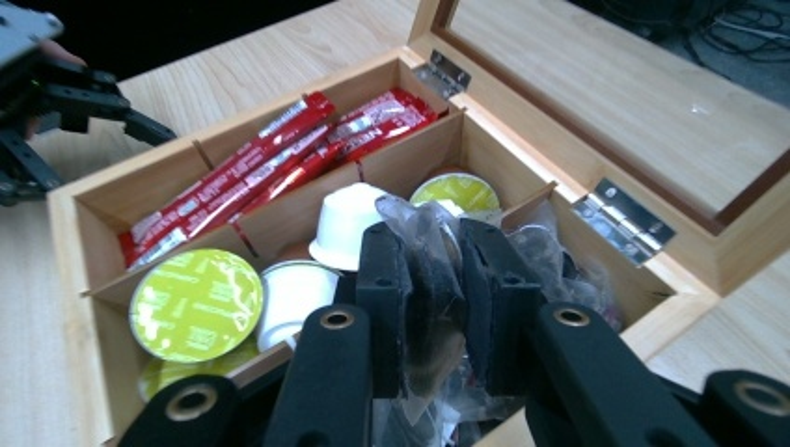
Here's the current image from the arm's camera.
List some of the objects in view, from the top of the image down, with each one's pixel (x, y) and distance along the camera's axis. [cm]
- red stick packet: [392, 103]; 26.6 cm
- red stick packet: [410, 120]; 25.0 cm
- wooden box: [656, 170]; 17.5 cm

